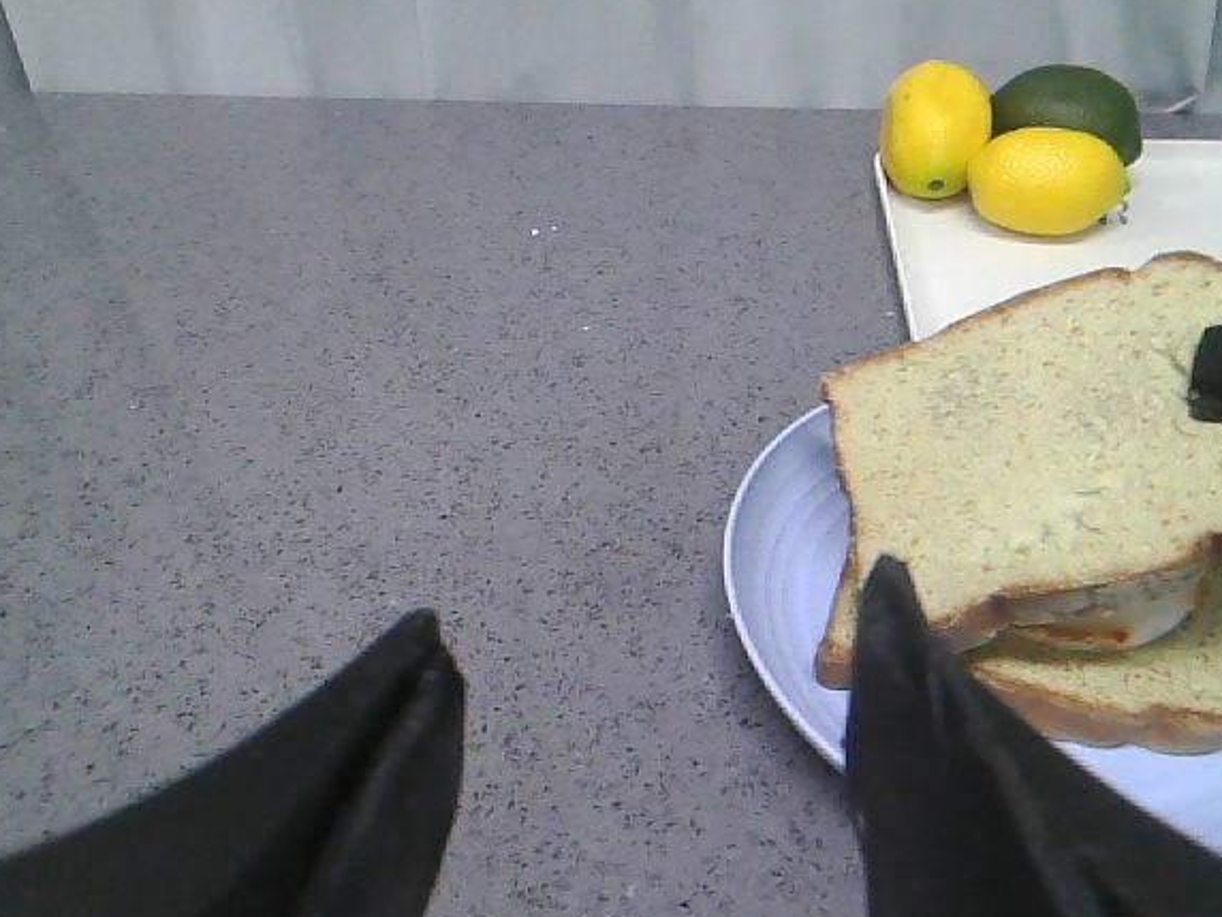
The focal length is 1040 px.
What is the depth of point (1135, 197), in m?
0.617
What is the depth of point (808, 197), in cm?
61.9
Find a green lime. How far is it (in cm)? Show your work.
Position in the image: (1079, 97)
Edges: (995, 91), (1139, 122)
Size in the image = sqrt((1139 - 995)**2 + (122 - 91)**2) = 147 px
Real size ~ 7.8 cm
Distance from the camera = focal length * real size / size in the image = 1040 * 7.8 / 147 = 55.2 cm
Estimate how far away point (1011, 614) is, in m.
0.306
